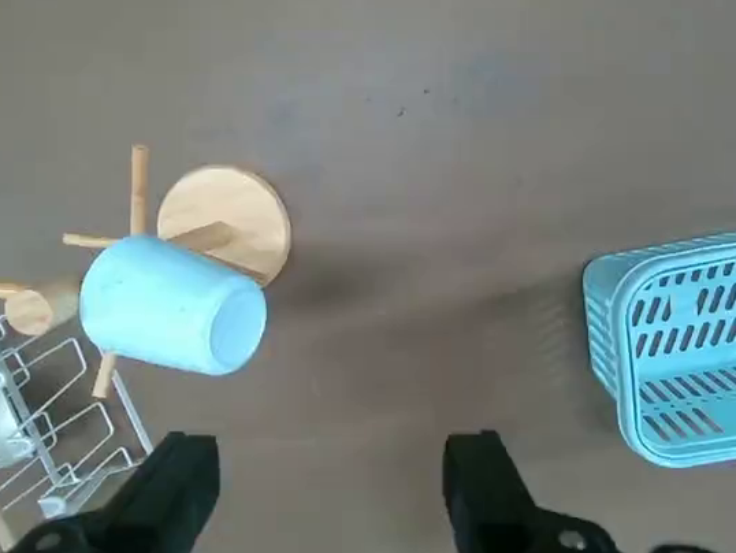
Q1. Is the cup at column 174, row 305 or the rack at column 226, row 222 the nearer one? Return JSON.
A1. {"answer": "cup"}

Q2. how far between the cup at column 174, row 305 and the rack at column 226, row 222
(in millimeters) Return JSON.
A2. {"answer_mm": 322}

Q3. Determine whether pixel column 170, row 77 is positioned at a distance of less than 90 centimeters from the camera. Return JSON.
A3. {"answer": true}

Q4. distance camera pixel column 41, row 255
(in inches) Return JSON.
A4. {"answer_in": 24.4}

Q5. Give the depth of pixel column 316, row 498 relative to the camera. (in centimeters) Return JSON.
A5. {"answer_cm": 67.7}

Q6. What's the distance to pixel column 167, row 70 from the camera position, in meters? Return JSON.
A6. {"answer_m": 0.572}

